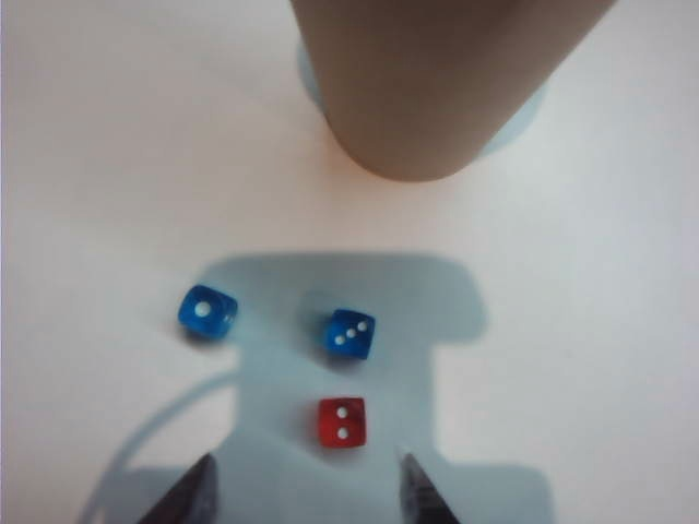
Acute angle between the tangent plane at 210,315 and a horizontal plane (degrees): 14
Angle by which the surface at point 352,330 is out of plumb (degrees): 85
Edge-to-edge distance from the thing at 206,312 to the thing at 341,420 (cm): 3.1
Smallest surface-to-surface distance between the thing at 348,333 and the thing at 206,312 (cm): 2.5
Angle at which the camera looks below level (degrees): 76
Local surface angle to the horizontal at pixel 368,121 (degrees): 82
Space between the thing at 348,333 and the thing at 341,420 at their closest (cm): 1.0
